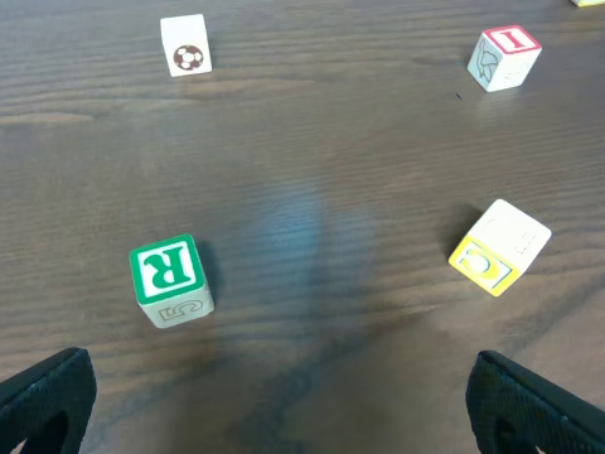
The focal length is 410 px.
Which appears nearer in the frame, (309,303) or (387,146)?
(309,303)

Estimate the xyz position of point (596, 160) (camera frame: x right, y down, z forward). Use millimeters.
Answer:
(186, -42, 269)

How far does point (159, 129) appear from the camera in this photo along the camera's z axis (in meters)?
0.270

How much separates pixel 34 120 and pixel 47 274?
0.127 m

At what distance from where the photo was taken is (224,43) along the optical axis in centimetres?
32.4

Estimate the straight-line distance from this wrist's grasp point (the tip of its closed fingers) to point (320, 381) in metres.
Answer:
0.100

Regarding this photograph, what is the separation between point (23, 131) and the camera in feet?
0.866

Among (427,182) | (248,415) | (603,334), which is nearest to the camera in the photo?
(248,415)

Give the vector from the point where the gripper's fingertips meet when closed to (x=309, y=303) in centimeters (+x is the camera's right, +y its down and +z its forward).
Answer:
(1.0, 0.5, 11.2)

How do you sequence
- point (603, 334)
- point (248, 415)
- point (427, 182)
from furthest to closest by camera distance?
point (427, 182)
point (603, 334)
point (248, 415)

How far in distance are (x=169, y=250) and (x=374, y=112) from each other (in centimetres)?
17.4

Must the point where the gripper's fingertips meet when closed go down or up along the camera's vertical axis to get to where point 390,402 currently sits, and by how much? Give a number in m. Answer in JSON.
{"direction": "down", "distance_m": 0.044}

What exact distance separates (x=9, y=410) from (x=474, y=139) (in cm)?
27.9

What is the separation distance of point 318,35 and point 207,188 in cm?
17.4

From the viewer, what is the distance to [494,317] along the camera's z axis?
20.8 centimetres

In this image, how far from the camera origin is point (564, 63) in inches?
12.74

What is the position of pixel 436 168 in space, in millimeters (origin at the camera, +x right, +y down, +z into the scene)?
(83, -36, 260)

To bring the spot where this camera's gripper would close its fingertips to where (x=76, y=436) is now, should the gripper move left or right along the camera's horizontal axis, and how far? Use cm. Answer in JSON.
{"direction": "left", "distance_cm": 4.3}

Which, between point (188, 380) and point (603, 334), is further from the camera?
point (603, 334)

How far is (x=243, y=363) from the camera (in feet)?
0.621

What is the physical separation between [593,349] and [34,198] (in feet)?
1.017

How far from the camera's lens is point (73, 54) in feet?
1.020

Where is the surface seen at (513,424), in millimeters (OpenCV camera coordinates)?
(40, 38, 81)

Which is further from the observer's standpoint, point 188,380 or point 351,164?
point 351,164

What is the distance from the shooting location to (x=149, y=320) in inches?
7.80

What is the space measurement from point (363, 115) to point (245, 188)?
101mm

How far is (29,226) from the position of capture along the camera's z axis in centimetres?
22.4
